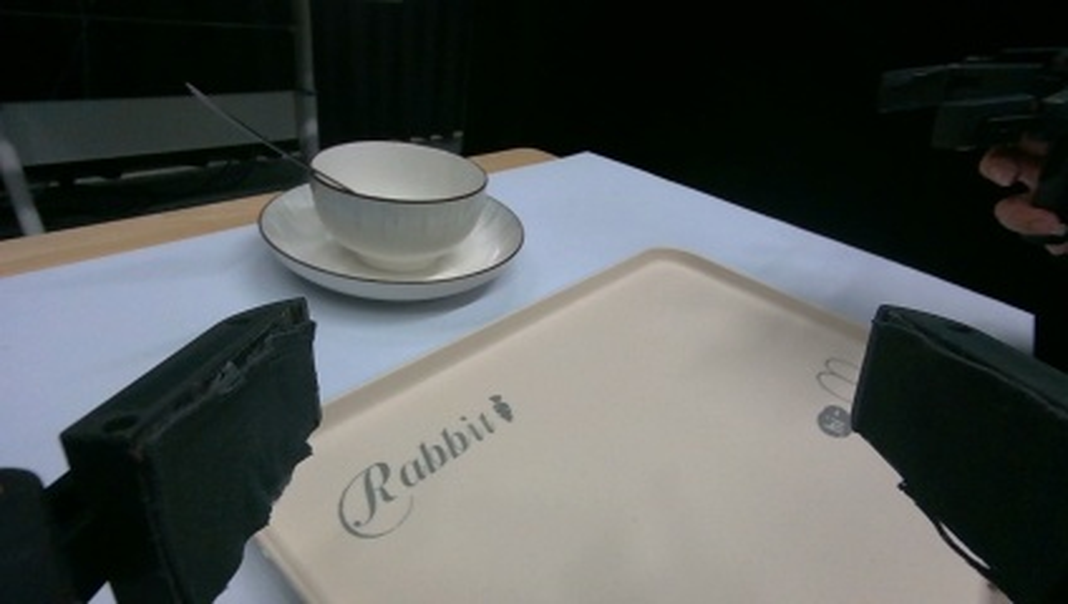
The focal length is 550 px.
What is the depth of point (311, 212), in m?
0.409
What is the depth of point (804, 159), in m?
1.073
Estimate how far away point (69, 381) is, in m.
0.257
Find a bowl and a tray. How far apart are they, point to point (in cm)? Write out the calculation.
Bowl: pixel (401, 217), depth ≈ 32.2 cm
Tray: pixel (605, 456), depth ≈ 26.4 cm
Gap across the image ≈ 16.8 cm
Depth gap = 32.2 - 26.4 = 5.8 cm
Total distance = sqrt(gap across the image^2 + depth gap^2) = sqrt(16.8^2 + 5.8^2) = 17.8 cm
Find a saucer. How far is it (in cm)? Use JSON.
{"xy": [371, 283], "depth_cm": 31.6}
